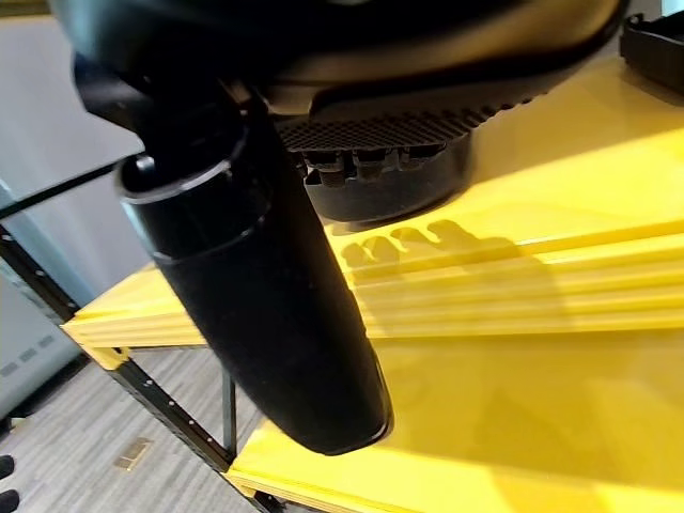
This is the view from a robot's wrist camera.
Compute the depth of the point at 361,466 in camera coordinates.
51.0 cm.
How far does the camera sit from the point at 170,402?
56.5 cm.
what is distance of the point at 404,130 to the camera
6.7 cm.
